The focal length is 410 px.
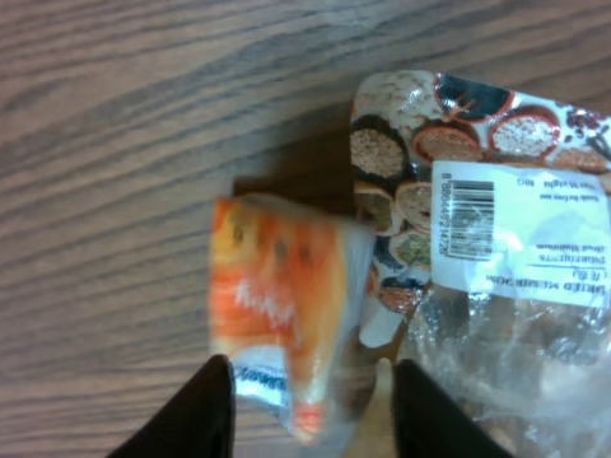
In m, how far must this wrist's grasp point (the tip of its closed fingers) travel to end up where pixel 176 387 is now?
0.121

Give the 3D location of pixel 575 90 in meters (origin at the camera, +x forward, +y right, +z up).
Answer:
(0.140, 0.096, 0.049)

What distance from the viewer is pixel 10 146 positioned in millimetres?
159

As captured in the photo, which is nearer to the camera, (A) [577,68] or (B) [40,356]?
(A) [577,68]

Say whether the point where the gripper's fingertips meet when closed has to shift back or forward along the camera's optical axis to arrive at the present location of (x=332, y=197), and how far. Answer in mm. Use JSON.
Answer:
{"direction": "forward", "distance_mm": 63}

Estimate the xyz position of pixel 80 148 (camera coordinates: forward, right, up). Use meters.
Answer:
(0.158, -0.084, 0.030)

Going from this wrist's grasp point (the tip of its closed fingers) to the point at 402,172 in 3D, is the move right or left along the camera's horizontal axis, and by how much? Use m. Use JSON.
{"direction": "right", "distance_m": 0.026}

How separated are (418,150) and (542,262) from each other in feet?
0.158

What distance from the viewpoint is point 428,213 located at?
0.407 ft

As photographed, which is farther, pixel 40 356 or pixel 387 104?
pixel 40 356

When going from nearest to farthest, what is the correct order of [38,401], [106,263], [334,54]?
[334,54] < [106,263] < [38,401]

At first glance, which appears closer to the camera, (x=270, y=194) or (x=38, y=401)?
(x=270, y=194)

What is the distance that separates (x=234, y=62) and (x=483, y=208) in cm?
9.6

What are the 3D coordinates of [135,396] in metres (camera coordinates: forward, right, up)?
(0.193, -0.078, -0.077)

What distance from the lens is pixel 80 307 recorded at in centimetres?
17.9

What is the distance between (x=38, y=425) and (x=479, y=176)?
8.84 inches

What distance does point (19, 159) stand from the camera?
160 millimetres

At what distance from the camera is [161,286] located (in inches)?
6.85

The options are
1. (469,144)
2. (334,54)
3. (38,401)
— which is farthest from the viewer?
(38,401)

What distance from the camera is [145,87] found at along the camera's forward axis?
0.149 meters

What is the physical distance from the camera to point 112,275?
0.569 ft

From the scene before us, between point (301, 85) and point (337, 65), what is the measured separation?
0.015m

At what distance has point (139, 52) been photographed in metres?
0.146

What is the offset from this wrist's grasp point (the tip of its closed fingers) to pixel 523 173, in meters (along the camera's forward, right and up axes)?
(0.021, 0.059, 0.050)

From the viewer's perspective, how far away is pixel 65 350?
0.187m

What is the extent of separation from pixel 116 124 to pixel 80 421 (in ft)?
0.468

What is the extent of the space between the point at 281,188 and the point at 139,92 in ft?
0.201
